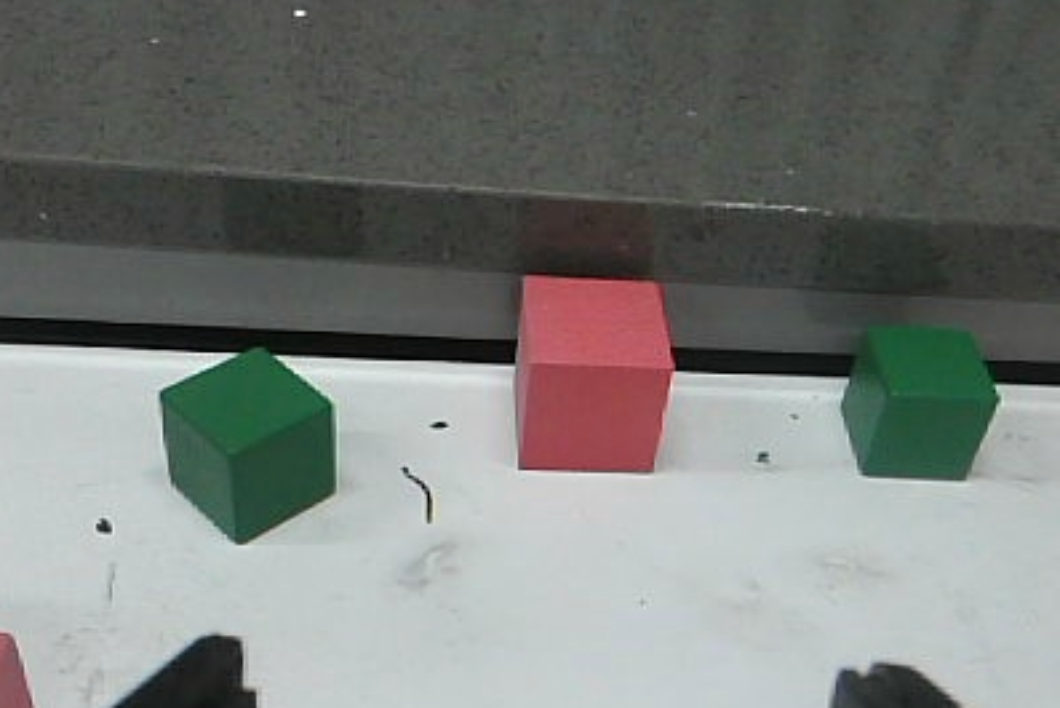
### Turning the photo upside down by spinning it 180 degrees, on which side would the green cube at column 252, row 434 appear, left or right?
Right

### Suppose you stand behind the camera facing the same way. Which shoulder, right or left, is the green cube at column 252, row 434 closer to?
Left

